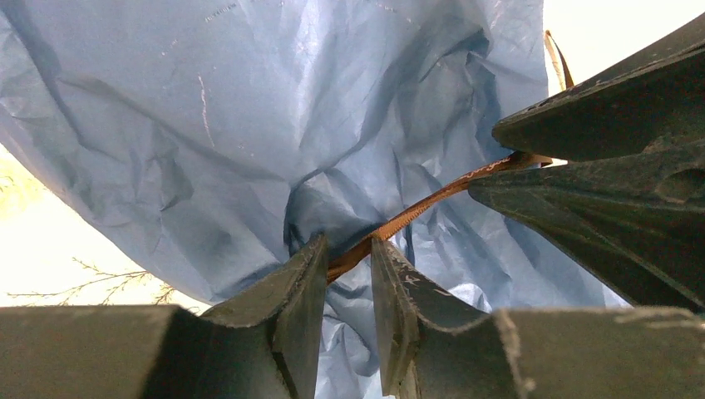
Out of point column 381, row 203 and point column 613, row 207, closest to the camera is point column 613, row 207.
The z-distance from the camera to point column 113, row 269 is 7 inches.
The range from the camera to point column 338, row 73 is 5 inches.
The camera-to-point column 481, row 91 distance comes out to 7 inches.
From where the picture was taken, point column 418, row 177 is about 7 inches away.
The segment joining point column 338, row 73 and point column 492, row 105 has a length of 3 inches.
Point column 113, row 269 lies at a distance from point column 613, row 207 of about 9 inches.
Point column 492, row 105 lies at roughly 6 inches from the camera.
